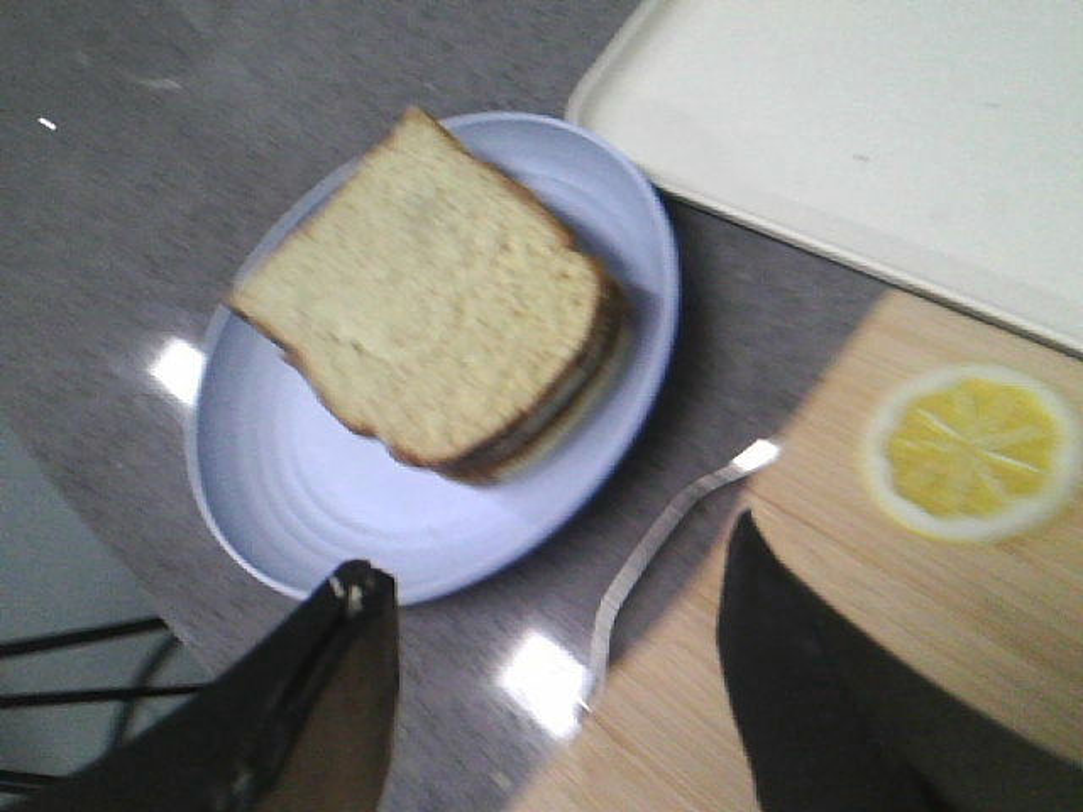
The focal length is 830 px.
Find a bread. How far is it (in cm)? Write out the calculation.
Position in the image: (434, 303)
Opposite edges: (338, 418), (542, 206)
Span in pixels = √((542 − 338)² + (418 − 206)²) = 294 px
Actual span ≈ 10.9 cm
Depth = focal length × actual span ÷ span in pixels = 830 × 10.9 ÷ 294 = 30.8 cm
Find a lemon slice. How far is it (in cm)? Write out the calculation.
Position in the image: (972, 452)
Opposite edges: (973, 364), (973, 542)
Span in pixels = 542 − 364 = 178 px
Actual span ≈ 5.4 cm
Depth = focal length × actual span ÷ span in pixels = 830 × 5.4 ÷ 178 = 25.2 cm
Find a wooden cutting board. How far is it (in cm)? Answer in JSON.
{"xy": [987, 618], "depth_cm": 23.5}
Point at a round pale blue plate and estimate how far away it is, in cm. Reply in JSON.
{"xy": [298, 494], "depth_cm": 36.8}
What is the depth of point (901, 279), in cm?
28.4
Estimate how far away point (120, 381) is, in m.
0.457
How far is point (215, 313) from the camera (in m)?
0.447
